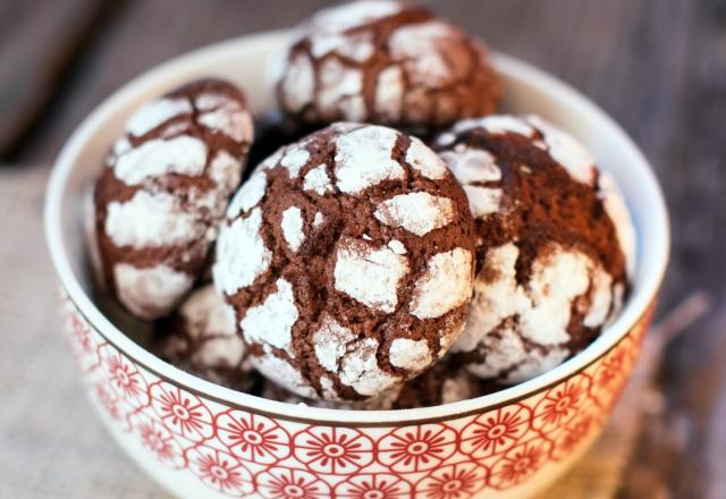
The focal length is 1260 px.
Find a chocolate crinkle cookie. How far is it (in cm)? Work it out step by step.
Pixel: (347, 262)
Edge pixels: (309, 396), (386, 128)
Span in the image = √((386 - 309)² + (396 - 128)²) = 279 px
True span ≈ 5.2 cm
Distance = focal length · true span / span in the image = 1260 · 5.2 / 279 = 23.5 cm
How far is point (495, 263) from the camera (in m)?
0.247
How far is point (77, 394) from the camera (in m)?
0.296
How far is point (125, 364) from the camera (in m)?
0.239
